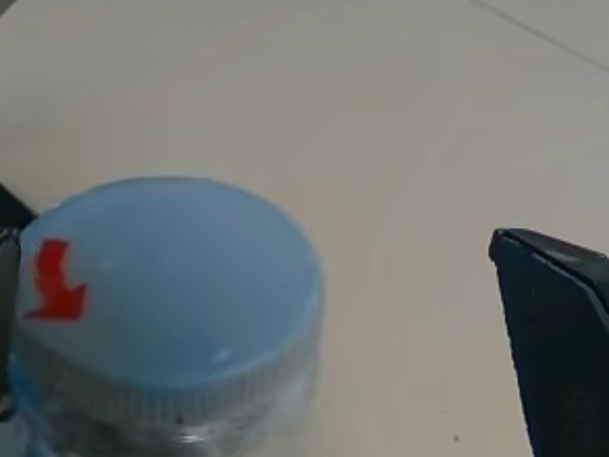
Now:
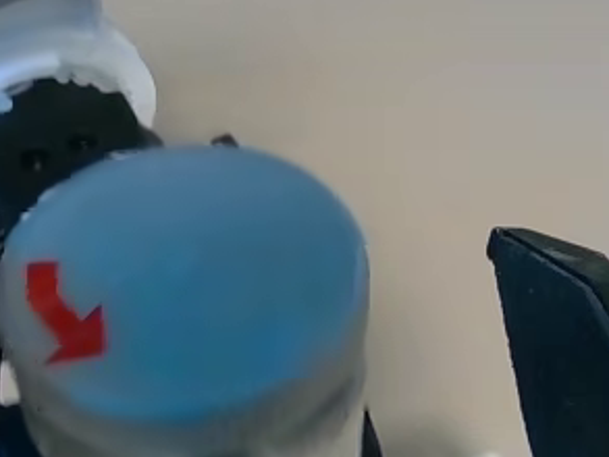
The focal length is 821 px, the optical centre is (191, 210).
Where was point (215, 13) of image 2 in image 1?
[11, 92]
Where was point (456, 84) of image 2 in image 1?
[261, 146]
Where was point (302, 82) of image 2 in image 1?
[111, 157]
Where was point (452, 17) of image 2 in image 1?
[247, 81]
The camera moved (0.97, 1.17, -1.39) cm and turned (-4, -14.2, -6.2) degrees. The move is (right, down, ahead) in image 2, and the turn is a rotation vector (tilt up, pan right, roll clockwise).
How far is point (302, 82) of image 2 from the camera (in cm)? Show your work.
Same point in image 1: (111, 157)
Lens distortion: small
Without the rotation = (111, 157) rotated by (4, 14.2, 6.2) degrees = (325, 101)
Shift in x = 325 - 302 = 23 px
Pixels from centre = 325 - 191 = 134 px
Depth = (focal length * move right - pixels from centre * move ahead) / shift = (821 * 0.97 - 134 * (-1.39)) / 23 = (796.37 - (-186.26)) / 23 = 982.63 / 23 = 42.7 cm
